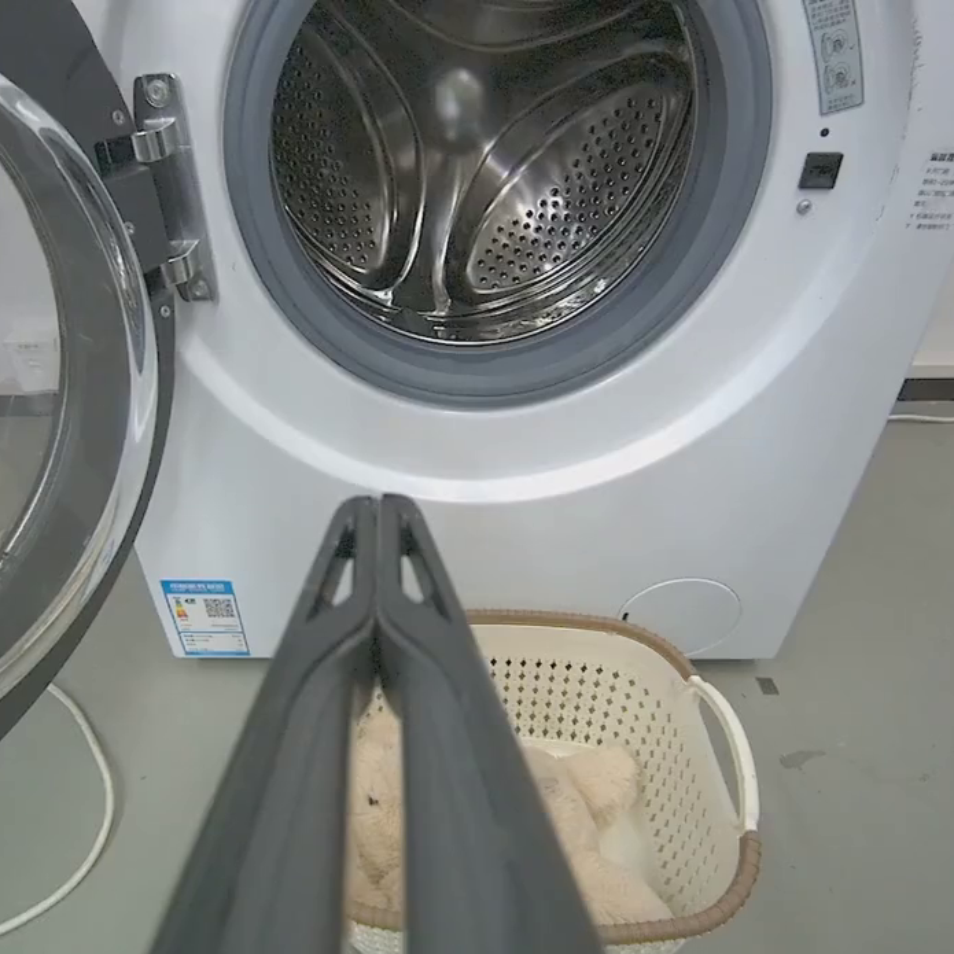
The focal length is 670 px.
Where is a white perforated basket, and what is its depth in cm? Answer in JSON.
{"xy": [599, 684], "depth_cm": 57.4}
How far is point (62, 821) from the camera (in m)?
0.589
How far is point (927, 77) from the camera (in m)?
0.360
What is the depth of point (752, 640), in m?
0.646
